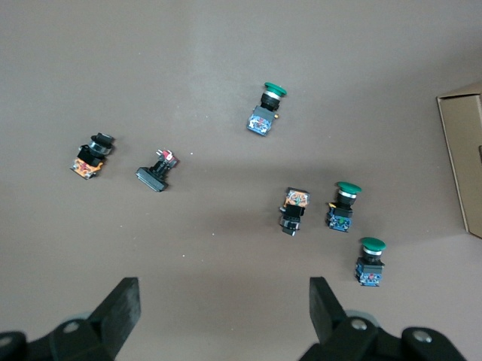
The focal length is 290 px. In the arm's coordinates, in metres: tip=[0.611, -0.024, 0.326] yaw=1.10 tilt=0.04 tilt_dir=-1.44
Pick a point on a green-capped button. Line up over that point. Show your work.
Green-capped button: at (370, 263)
Spot straight below the gripper: (241, 189)
Gap right in the image ~ 0.219 m
Gap up in the image ~ -0.126 m
Image right, in the arm's axes = (cos(yaw), sin(yaw)) = (cos(1.10), sin(1.10)) = (0.454, 0.891)
Image up, in the arm's axes = (-sin(yaw), cos(yaw)) = (-0.891, 0.454)
Move = gap right * image right + gap up * image up = 0.219 * (0.454, 0.891) + (-0.126) * (-0.891, 0.454) = (0.212, 0.138) m
Goal = tip + move = (0.611, -0.024) + (0.212, 0.138) = (0.823, 0.114) m
Length of the move = sqrt(0.212**2 + 0.138**2) = 0.253 m
Lined up already (within 0.02 m)? 0.253 >= 0.02, so no
